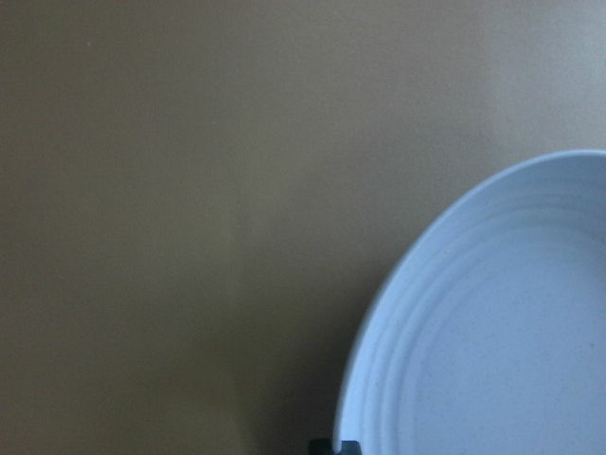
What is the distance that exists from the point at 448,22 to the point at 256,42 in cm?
10.8

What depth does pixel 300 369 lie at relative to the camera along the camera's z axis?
201 millimetres

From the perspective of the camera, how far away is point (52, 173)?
0.181 m

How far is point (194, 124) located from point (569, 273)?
18.3 cm

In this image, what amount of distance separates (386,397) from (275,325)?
57 millimetres

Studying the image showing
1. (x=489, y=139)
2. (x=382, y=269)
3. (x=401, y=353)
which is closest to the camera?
(x=401, y=353)

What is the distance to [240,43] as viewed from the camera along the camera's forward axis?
0.207m

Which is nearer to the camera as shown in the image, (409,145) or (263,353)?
(263,353)

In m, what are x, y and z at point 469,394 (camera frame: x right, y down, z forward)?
(0.070, 0.070, 0.186)

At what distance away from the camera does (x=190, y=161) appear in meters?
0.196

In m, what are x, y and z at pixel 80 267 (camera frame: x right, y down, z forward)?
(-0.091, 0.015, 0.181)

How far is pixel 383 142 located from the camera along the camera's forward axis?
222 mm

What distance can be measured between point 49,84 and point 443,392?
0.209m

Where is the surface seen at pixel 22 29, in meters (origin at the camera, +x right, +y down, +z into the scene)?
(-0.118, -0.084, 0.183)

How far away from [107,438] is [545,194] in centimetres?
21.0

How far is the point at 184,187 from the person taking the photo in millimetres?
195

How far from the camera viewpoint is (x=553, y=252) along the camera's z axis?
0.199m

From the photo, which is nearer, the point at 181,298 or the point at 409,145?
the point at 181,298

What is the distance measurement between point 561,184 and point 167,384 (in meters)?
0.189

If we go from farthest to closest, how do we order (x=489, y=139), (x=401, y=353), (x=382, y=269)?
(x=489, y=139) > (x=382, y=269) > (x=401, y=353)

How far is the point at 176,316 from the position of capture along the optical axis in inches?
7.45

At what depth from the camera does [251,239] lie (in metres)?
0.200

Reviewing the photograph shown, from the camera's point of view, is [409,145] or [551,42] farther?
[551,42]
